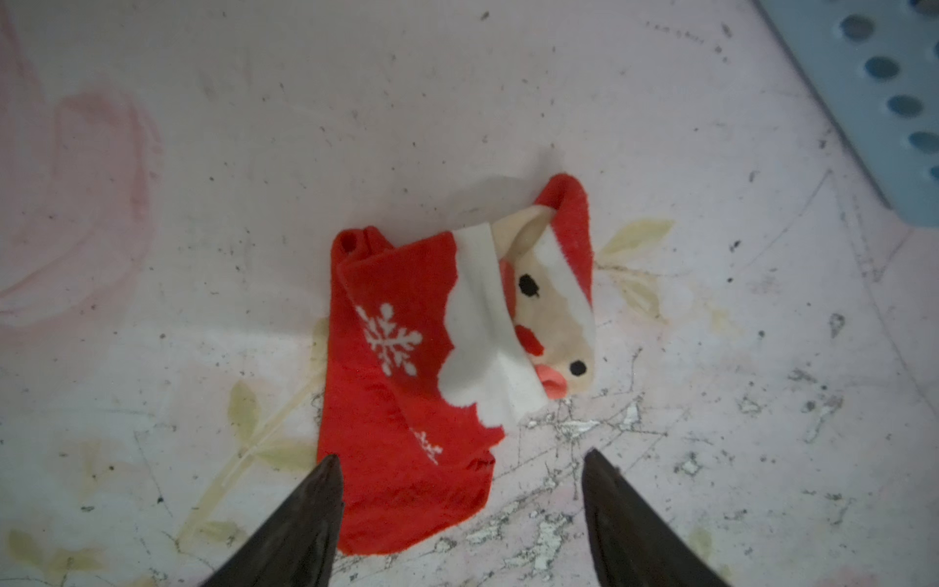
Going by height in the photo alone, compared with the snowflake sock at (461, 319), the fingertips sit lower.
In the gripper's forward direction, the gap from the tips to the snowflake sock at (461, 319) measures 1.2 inches.
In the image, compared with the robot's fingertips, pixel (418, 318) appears higher.
